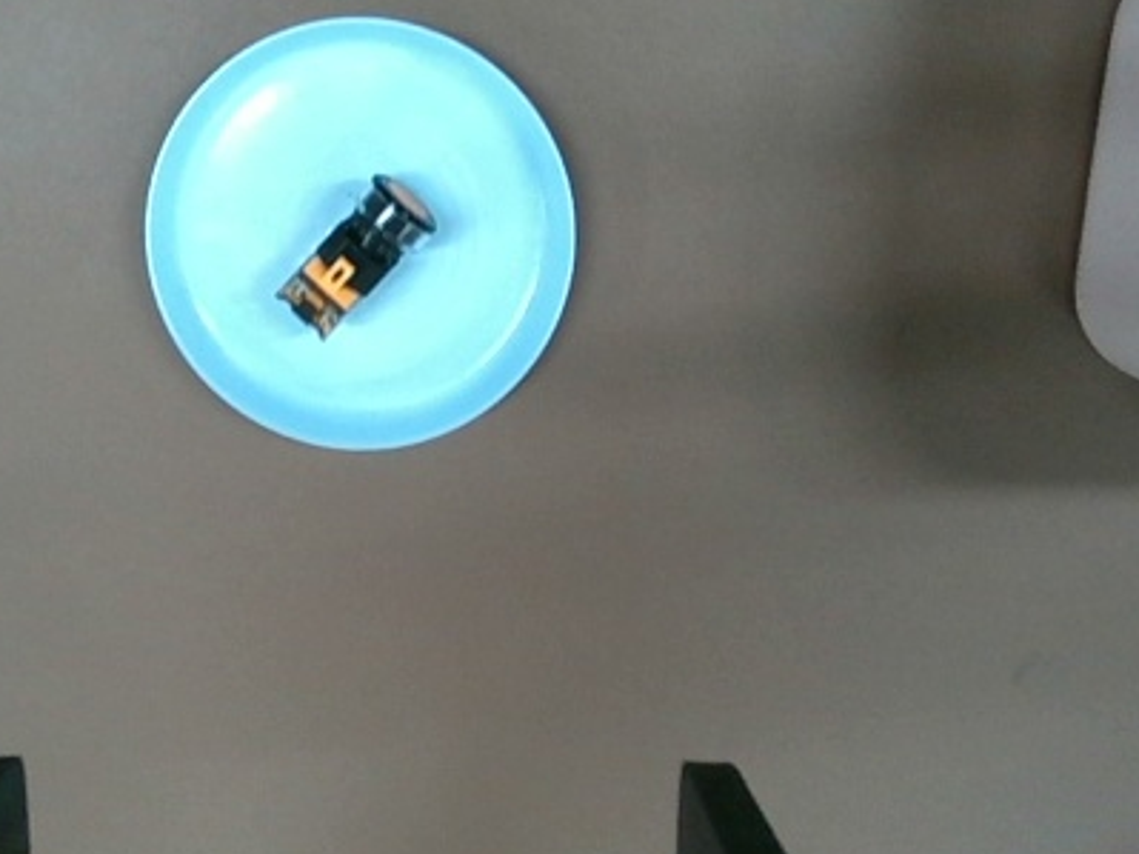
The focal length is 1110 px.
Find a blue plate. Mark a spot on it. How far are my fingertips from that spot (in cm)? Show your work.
Where the fingertips would meet: pixel (353, 822), depth ~ 16.4 cm
Blue plate: pixel (335, 104), depth ~ 47.4 cm
Forward = object depth - fingertip depth = 47.4 - 16.4 = 31.0 cm
Right of the fingertips ~ -2.7 cm
Down from the fingertips ~ -19.0 cm
Distance = sqrt(forward**2 + right**2 + down**2) = sqrt(31.0**2 + (-2.7)**2 + (-19.0)**2) = 36.5 cm
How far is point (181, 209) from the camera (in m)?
0.485
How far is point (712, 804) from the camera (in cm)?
13.6
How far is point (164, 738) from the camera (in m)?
0.561
